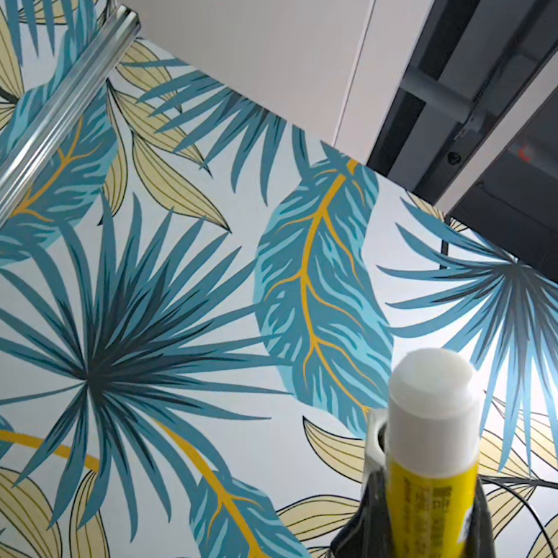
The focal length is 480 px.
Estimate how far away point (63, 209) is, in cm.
73.5
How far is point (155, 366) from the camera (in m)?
0.70
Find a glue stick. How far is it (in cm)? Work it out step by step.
Pixel: (433, 393)
Edges: (386, 484), (475, 489)
Size in pixels = sqrt((475 - 386)**2 + (489 - 484)**2) = 89 px
Actual size ~ 2.3 cm
Depth = focal length * actual size / size in pixels = 480 * 2.3 / 89 = 12.4 cm
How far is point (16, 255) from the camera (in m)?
0.72
